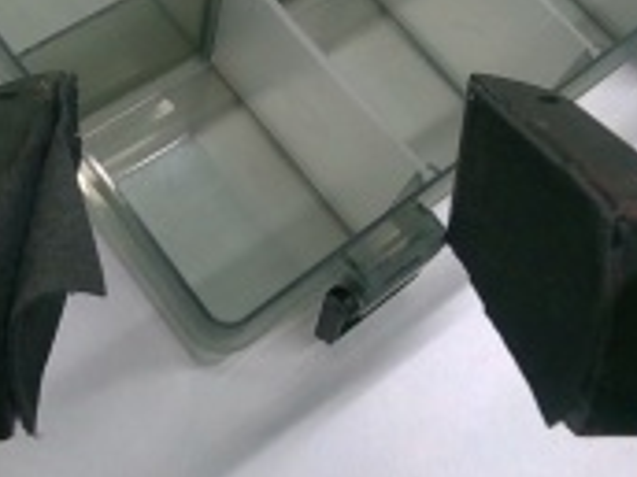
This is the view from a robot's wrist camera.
1. Range to the surface at (x=57, y=364)?
1) 163mm 2) 351mm 3) 76mm
1)
2. Of the surface at (x=327, y=1) and the box located at (x=257, y=61), is the latter farther from the camera?
1) Yes 2) No
2)
3. Which lies at a shorter distance from the camera: the surface at (x=494, y=427) or the surface at (x=483, y=208)?
1) the surface at (x=483, y=208) 2) the surface at (x=494, y=427)
1)
